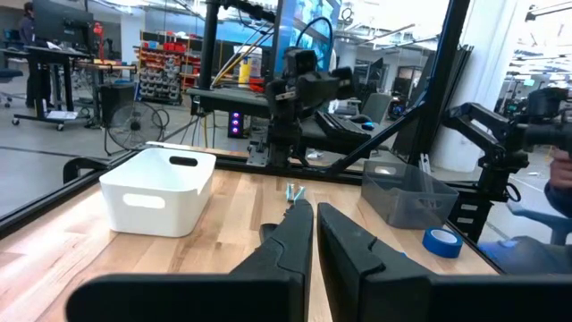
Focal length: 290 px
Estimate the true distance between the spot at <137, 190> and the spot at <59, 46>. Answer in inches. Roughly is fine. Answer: roughly 148 inches
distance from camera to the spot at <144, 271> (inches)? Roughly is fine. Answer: roughly 14 inches
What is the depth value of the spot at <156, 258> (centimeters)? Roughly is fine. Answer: roughly 39 centimeters
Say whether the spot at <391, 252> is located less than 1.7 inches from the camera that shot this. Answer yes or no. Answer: no
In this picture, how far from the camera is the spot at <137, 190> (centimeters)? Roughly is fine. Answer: roughly 40 centimeters
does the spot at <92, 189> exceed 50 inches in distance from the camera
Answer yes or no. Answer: no
